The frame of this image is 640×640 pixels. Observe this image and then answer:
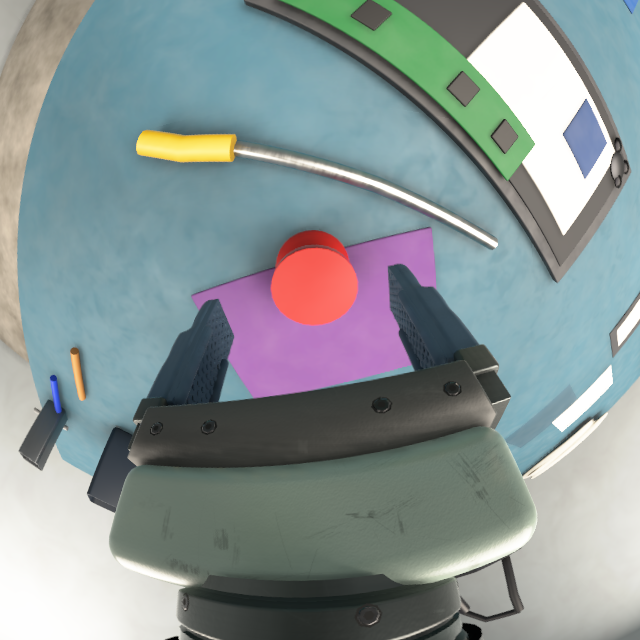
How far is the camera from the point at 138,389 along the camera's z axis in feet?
1.176

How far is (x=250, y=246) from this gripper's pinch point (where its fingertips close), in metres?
0.130

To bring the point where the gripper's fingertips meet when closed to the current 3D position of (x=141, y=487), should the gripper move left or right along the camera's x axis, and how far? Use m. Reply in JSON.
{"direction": "left", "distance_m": 0.034}

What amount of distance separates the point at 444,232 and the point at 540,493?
2441 millimetres

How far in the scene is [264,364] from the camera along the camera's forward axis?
0.331m

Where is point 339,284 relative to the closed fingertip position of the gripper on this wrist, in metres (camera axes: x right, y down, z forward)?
(0.024, -0.019, 0.065)

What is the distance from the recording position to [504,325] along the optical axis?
0.326 metres

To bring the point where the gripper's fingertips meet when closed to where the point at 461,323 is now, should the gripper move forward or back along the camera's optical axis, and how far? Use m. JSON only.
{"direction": "back", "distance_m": 0.061}

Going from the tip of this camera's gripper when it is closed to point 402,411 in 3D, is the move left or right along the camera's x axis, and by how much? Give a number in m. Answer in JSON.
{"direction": "right", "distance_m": 0.027}

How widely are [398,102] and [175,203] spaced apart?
0.734ft

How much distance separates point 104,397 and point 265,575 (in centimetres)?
51.5

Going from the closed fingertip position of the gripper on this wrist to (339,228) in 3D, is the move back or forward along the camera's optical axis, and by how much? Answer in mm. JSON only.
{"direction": "forward", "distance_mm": 94}

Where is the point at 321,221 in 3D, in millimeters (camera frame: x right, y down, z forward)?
(1, -91, 243)

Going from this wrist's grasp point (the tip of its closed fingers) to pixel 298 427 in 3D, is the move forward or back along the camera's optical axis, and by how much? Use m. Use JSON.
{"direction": "back", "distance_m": 0.094}

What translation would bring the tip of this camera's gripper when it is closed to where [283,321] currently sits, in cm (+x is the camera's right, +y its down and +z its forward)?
(-3.2, 1.1, 14.4)

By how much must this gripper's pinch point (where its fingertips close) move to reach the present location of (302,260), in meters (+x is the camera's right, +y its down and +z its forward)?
(-0.005, -0.035, 0.052)

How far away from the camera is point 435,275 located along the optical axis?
275mm

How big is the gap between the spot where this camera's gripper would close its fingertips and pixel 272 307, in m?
0.140

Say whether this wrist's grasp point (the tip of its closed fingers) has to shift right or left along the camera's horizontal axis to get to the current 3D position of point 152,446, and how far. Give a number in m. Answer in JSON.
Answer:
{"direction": "left", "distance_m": 0.036}

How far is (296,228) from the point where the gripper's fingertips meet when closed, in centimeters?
12.0
